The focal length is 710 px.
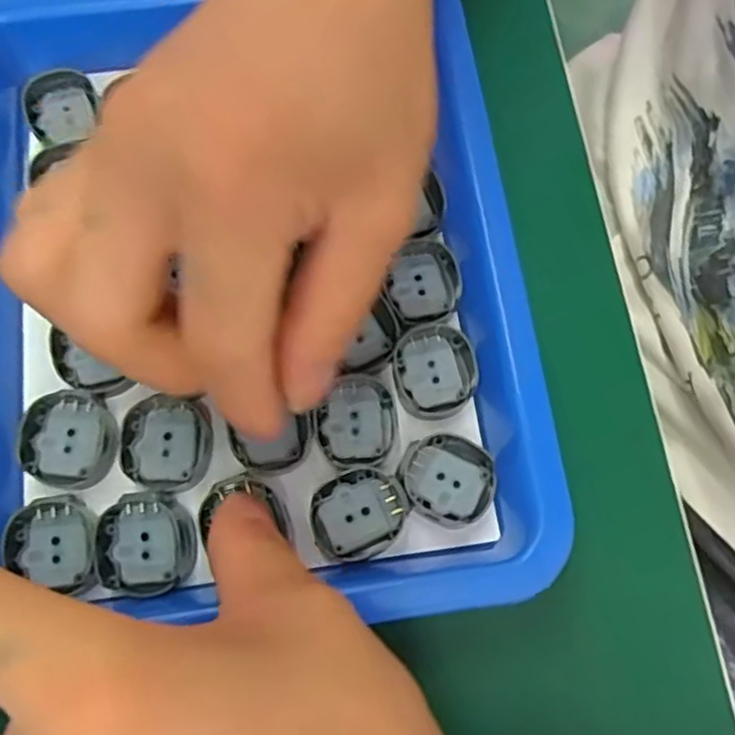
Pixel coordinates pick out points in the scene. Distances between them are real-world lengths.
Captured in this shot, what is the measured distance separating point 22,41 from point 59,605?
0.660 feet

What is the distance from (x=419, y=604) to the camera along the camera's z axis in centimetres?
18.8

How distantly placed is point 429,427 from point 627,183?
0.180 meters

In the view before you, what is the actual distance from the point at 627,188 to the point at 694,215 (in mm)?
39

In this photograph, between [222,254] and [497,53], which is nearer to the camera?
[222,254]

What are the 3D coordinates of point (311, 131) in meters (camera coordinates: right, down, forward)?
(-0.011, -0.047, 0.140)

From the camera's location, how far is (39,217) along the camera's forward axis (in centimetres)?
16.3

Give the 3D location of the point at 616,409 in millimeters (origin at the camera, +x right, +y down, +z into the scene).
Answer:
(89, 15, 253)

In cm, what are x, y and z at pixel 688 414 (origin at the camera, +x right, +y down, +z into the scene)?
(14.3, 2.1, 31.5)

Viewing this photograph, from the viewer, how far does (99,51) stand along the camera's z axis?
10.02 inches

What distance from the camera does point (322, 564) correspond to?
0.211 metres

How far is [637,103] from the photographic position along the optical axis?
13.16 inches

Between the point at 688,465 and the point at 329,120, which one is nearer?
the point at 329,120

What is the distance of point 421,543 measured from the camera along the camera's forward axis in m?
0.214

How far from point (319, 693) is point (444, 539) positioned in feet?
0.289

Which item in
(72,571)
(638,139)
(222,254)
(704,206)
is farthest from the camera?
(638,139)

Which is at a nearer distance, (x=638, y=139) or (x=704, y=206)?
(x=704, y=206)

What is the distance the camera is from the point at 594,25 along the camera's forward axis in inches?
60.06

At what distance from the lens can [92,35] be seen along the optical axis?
9.81 inches

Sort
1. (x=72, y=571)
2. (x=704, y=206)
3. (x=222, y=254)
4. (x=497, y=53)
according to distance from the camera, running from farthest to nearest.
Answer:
1. (x=704, y=206)
2. (x=497, y=53)
3. (x=72, y=571)
4. (x=222, y=254)

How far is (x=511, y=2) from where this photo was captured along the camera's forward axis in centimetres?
26.8

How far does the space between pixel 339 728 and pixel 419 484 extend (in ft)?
0.298

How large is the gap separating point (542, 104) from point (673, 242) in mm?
83
